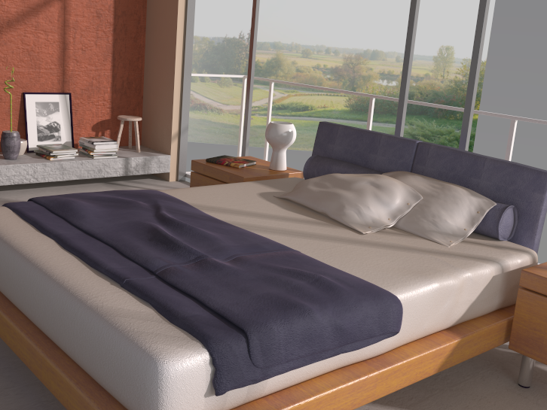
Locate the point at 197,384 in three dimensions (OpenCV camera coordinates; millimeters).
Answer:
(-227, 537, 2019)

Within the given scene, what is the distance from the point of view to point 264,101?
23339mm

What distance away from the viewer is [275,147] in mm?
4748

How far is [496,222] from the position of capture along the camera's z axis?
3.40 metres

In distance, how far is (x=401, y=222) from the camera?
3.50 meters

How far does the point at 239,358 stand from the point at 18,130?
4811mm

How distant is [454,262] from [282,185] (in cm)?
153

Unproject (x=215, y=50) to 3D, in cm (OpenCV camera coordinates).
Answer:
(-199, -533, 2287)

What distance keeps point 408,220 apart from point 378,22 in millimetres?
20512

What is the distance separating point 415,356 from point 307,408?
0.59 metres

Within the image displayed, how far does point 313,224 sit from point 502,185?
1042 millimetres

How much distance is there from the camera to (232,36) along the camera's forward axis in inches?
896

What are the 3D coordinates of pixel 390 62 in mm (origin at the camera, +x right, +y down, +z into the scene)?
(4070, -4975, 23107)

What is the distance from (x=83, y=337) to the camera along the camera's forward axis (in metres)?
2.25

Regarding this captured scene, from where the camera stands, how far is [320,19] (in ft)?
74.5

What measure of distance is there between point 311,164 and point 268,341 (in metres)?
2.37

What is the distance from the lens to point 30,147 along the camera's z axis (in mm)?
6176

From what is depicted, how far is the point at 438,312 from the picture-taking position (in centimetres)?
282

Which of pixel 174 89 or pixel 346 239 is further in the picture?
pixel 174 89

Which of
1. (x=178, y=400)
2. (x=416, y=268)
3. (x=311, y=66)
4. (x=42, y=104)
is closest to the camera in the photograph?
(x=178, y=400)

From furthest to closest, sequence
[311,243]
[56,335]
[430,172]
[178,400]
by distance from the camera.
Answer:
[430,172] > [311,243] > [56,335] > [178,400]

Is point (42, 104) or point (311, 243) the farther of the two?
point (42, 104)

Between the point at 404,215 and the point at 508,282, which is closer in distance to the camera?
the point at 508,282
